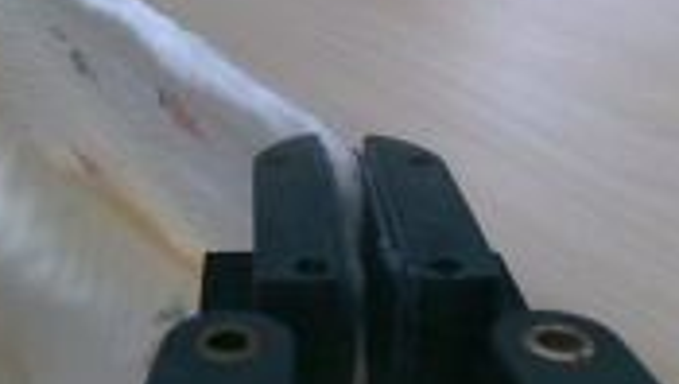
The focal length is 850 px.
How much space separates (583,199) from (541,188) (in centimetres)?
1.8

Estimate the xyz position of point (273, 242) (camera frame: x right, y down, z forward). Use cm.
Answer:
(-0.7, 0.5, 8.2)

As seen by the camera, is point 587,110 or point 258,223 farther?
point 587,110

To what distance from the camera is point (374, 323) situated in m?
0.087

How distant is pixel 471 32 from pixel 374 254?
391 mm

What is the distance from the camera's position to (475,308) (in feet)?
0.256

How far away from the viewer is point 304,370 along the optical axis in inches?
3.06

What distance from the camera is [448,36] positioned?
46.0 cm

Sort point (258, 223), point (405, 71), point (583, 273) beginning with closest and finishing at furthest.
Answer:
point (258, 223), point (583, 273), point (405, 71)

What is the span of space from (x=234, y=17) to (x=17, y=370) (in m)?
0.255

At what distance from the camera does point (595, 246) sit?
34.5 centimetres

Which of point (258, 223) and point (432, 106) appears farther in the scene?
point (432, 106)

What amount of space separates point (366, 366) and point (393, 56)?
376 mm

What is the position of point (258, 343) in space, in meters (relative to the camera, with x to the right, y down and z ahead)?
(-0.007, 0.012, 0.069)

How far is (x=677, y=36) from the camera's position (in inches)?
17.25

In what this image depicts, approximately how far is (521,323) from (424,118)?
344 millimetres

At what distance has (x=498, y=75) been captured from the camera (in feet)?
1.413

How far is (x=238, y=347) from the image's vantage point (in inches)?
2.79

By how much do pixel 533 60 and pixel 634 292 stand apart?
152 mm

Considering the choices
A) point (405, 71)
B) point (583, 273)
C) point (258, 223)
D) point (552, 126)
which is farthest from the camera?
point (405, 71)

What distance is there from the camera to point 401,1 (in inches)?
19.32

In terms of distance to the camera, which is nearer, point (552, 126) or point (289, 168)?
point (289, 168)

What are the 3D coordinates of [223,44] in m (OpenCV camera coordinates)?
(-0.067, -0.085, 0.481)
